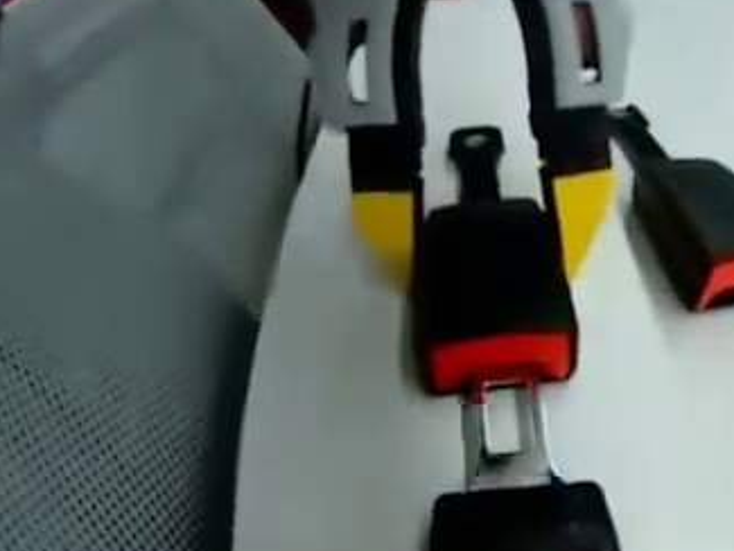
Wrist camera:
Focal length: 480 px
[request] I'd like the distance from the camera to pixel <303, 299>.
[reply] 8.1 inches
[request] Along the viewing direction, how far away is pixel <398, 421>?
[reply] 6.2 inches
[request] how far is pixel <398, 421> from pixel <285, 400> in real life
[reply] 1.8 inches
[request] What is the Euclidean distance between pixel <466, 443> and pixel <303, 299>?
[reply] 3.8 inches
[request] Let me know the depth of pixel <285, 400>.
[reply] 6.9 inches
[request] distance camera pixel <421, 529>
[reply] 5.1 inches
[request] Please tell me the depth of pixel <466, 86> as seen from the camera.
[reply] 11.9 inches
